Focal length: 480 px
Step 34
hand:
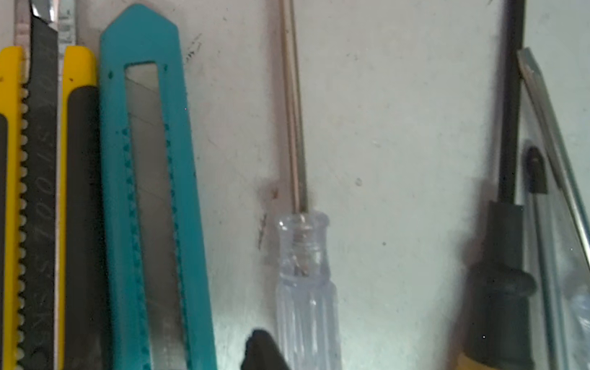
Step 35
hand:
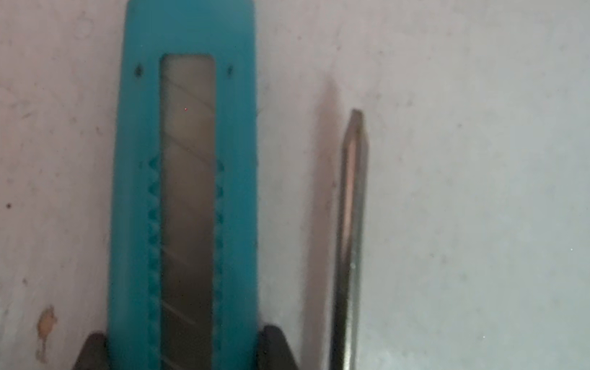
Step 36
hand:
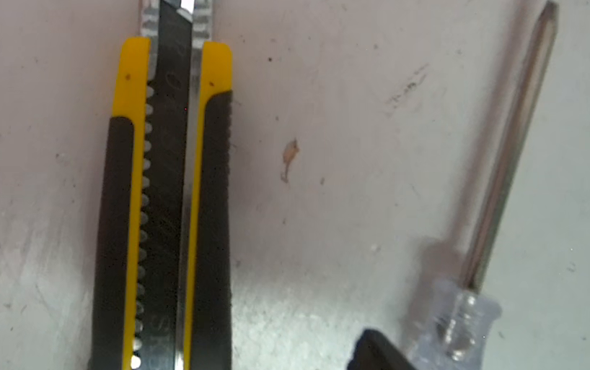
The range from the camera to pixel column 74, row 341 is 13.3 cm.
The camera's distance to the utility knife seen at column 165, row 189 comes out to 11.7 cm.
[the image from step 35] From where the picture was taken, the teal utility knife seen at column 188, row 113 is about 8.6 cm away.
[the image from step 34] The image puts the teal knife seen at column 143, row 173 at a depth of 14.2 cm.
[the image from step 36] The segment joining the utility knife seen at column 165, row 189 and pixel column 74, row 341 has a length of 5.2 cm.
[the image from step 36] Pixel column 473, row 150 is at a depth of 14.6 cm.
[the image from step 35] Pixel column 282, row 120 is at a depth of 10.0 cm.
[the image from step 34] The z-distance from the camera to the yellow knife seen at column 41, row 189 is 12.8 cm.
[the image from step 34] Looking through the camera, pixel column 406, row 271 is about 16.8 cm away.
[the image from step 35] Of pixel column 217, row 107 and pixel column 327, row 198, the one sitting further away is pixel column 327, row 198.
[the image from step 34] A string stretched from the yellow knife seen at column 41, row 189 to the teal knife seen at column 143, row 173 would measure 3.0 cm.
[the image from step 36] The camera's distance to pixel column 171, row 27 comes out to 11.2 cm.
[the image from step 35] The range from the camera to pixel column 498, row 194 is 11.5 cm.
